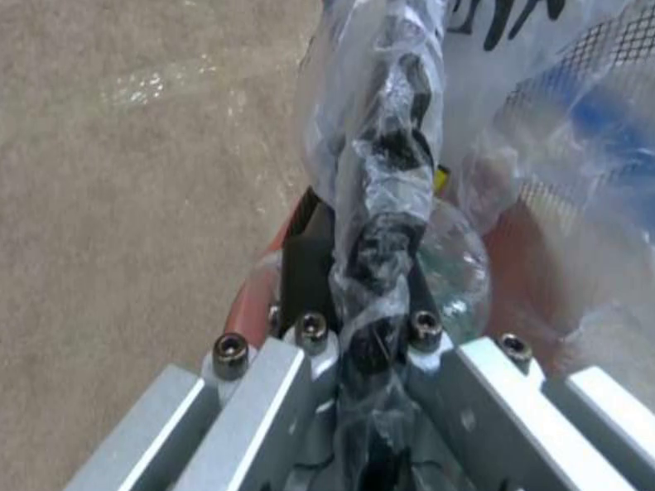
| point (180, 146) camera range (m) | 0.508 |
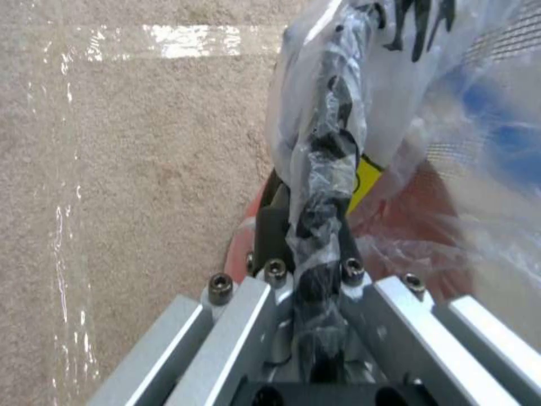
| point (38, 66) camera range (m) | 0.328 |
